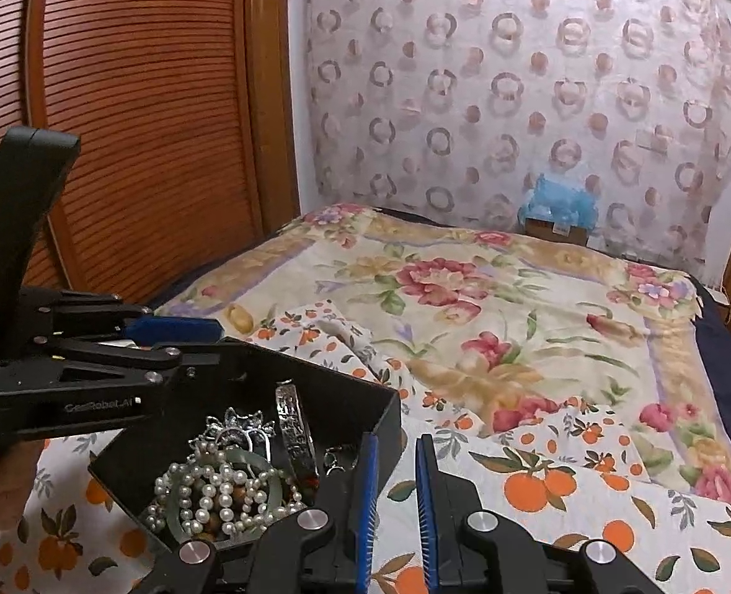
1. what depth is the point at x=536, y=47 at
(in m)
approximately 1.40 meters
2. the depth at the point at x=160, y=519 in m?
approximately 0.17 meters
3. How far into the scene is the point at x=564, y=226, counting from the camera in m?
approximately 1.57 meters
